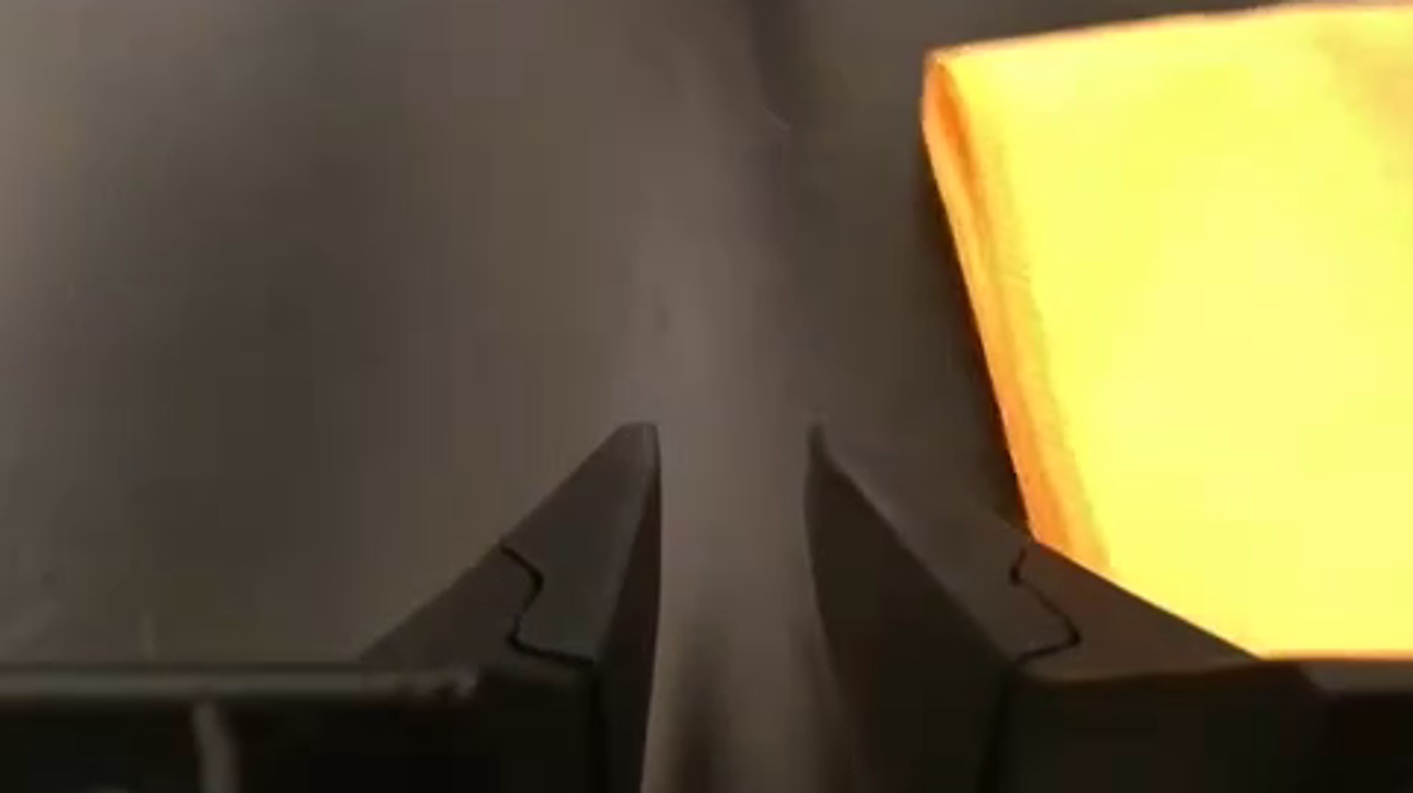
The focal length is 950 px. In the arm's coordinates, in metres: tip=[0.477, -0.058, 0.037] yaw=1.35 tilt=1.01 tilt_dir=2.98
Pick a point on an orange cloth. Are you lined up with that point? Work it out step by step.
Orange cloth: at (1264, 192)
Going straight down, the gripper lands at: (741, 584)
Error right in the picture ~ 0.086 m
Error up in the picture ~ 0.052 m
Picture right, in the arm's axes = (cos(yaw), sin(yaw)) = (cos(1.35), sin(1.35)) = (0.219, 0.976)
Picture up, in the arm's axes = (-sin(yaw), cos(yaw)) = (-0.976, 0.219)
Move = error right * picture right + error up * picture up = 0.086 * (0.219, 0.976) + 0.052 * (-0.976, 0.219) = (-0.032, 0.095) m
Target = tip + move = (0.477, -0.058) + (-0.032, 0.095) = (0.445, 0.037) m
Length of the move = sqrt((-0.032)**2 + 0.095**2) = 0.100 m
Lined up (within 0.02 m)? 0.100 >= 0.02, so no
